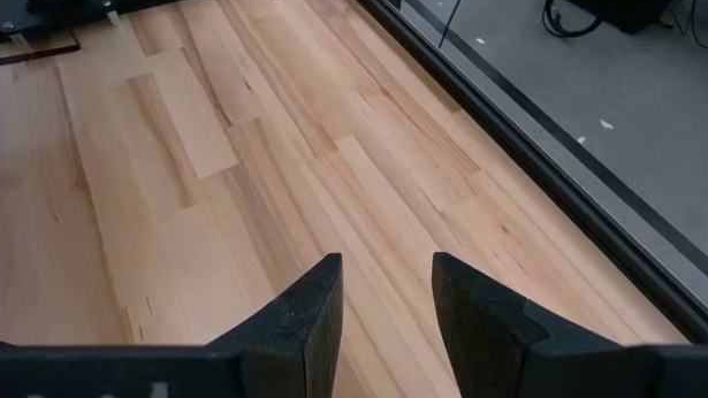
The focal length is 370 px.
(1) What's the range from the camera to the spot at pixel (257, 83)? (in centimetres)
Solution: 43.7 cm
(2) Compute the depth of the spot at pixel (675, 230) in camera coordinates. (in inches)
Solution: 52.8 in
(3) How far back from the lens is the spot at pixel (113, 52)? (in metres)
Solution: 0.454 m
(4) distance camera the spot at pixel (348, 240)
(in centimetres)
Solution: 33.3 cm
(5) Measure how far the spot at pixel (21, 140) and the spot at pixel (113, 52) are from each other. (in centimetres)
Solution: 14.9 cm
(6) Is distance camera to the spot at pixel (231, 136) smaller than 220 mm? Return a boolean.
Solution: False
